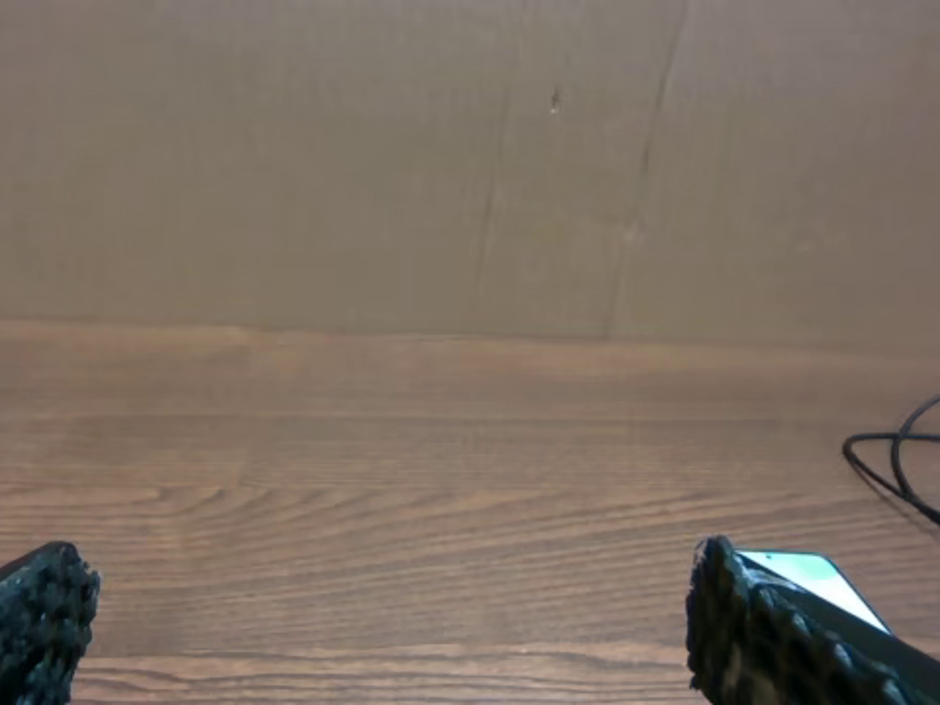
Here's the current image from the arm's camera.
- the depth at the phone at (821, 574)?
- about 36.2 centimetres
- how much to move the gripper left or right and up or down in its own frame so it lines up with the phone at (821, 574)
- 24.3 centimetres right, 20.1 centimetres down
